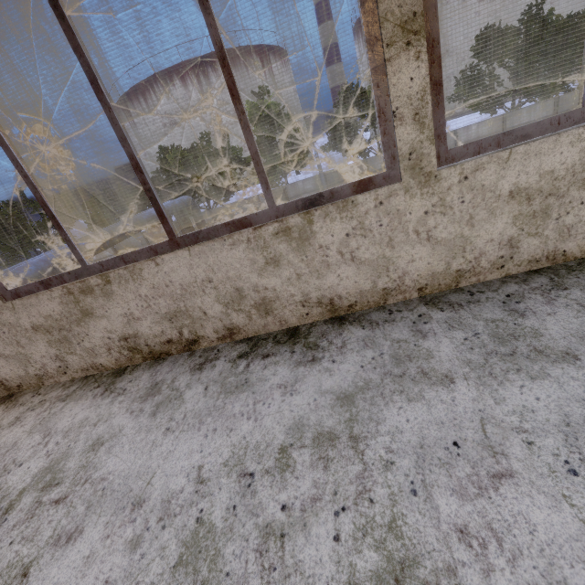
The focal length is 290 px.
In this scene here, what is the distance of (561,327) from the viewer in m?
1.46

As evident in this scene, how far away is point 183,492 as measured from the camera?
1.30 meters

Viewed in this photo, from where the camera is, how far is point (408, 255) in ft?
6.34

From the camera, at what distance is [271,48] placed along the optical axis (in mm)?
77250

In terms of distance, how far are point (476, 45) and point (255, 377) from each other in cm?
2787

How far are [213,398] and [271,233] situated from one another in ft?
3.58

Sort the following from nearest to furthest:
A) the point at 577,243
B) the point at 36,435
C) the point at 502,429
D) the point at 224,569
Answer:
the point at 224,569, the point at 502,429, the point at 577,243, the point at 36,435

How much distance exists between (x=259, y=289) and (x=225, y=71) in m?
1.27

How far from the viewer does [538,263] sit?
192 cm

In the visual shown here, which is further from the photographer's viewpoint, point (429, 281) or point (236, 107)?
point (429, 281)

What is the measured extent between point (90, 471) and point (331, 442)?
1.33m

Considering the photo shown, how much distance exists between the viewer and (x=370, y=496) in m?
1.06

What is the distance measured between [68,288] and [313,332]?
1837 mm

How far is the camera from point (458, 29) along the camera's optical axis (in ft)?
212

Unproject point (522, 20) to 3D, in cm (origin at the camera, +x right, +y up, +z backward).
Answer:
(1453, 1718, -1848)

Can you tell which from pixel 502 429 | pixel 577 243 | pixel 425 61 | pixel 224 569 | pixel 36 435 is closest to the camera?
pixel 224 569

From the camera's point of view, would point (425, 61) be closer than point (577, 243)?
Yes

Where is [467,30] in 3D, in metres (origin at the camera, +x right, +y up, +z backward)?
(38.41, 57.47, -64.19)

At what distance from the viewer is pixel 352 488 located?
110 cm

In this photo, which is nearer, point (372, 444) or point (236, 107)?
point (372, 444)

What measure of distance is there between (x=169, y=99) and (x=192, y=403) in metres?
90.1

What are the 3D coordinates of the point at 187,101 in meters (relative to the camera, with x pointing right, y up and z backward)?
(-25.74, 47.10, -71.94)

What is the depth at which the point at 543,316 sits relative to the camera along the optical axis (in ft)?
5.10
